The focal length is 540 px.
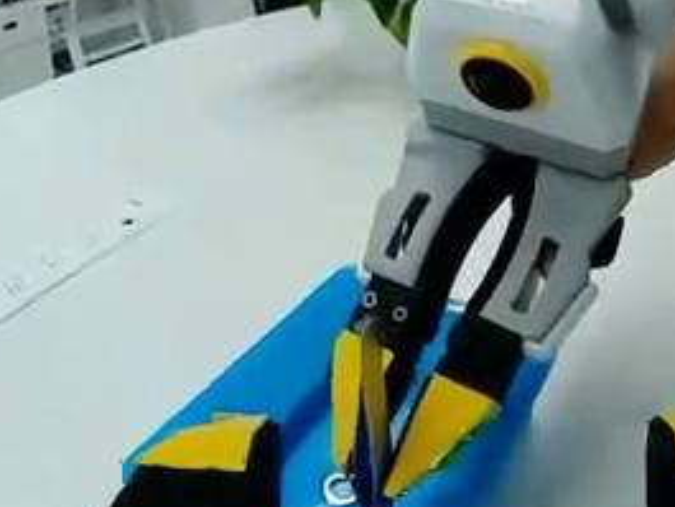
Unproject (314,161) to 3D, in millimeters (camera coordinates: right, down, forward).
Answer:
(-24, -90, 528)

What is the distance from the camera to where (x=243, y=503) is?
82 mm

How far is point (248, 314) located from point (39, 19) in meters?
2.406

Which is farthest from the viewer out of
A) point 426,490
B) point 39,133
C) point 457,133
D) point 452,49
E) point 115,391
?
point 39,133

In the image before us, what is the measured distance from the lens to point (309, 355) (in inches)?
10.93

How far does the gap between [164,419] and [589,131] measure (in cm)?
25.3

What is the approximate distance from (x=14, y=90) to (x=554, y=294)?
257.1 centimetres

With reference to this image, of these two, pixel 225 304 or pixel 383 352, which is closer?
pixel 383 352

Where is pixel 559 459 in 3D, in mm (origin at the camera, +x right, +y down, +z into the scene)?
(102, 105, 235)

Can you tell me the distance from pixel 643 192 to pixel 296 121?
395 millimetres

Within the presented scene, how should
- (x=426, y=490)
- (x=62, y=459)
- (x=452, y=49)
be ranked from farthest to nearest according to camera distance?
(x=62, y=459)
(x=426, y=490)
(x=452, y=49)

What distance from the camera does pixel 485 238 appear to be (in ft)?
1.324

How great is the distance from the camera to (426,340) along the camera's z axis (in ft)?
0.628

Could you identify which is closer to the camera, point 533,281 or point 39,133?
point 533,281

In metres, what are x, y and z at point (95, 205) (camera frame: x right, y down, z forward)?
(-0.234, -0.038, 0.478)

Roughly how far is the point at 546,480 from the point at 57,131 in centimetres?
69.5

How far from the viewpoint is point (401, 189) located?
196mm

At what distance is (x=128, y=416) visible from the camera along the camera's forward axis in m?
0.279

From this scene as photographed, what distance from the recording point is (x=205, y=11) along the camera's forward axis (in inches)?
114.50

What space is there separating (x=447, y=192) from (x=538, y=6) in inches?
3.16

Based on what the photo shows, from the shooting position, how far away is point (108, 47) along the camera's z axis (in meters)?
2.449

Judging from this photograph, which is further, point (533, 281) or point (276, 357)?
point (276, 357)

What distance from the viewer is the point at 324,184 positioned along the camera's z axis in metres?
0.488
